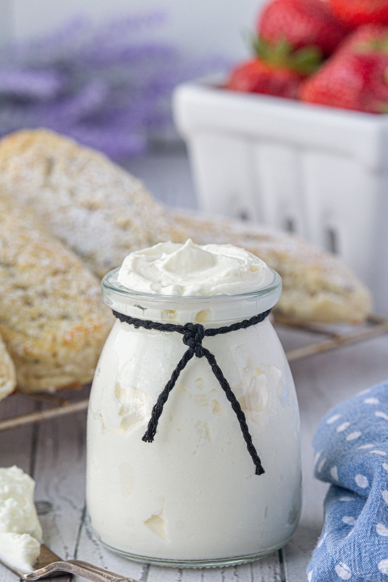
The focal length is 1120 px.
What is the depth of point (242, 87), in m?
0.548
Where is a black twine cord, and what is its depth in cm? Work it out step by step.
Pixel: (199, 352)
Edges: (171, 324), (259, 474)
Span in pixels = sqrt((259 - 171)^2 + (474 - 324)^2) = 174 px
Actual span ≈ 4.4 cm
Distance from the camera = focal length * actual span / span in pixels = 1120 * 4.4 / 174 = 28.3 cm
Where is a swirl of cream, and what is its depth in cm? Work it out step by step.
Pixel: (194, 270)
Edges: (120, 269), (273, 273)
Span in pixels = sqrt((273 - 120)^2 + (273 - 269)^2) = 153 px
Actual span ≈ 4.0 cm
Distance from the camera = focal length * actual span / span in pixels = 1120 * 4.0 / 153 = 29.3 cm
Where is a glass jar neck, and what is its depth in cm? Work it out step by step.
Pixel: (189, 305)
Edges: (103, 299), (273, 305)
Span in pixels = sqrt((273 - 103)^2 + (305 - 299)^2) = 170 px
Actual span ≈ 4.3 cm
Distance from the camera = focal length * actual span / span in pixels = 1120 * 4.3 / 170 = 28.3 cm
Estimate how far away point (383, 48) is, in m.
0.517
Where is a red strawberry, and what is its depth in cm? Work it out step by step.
Pixel: (264, 79)
Edges: (230, 75), (300, 84)
Span in pixels = sqrt((300 - 230)^2 + (84 - 75)^2) = 71 px
Actual span ≈ 3.4 cm
Distance from the camera = focal length * actual span / span in pixels = 1120 * 3.4 / 71 = 53.6 cm
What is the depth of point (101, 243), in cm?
40.8
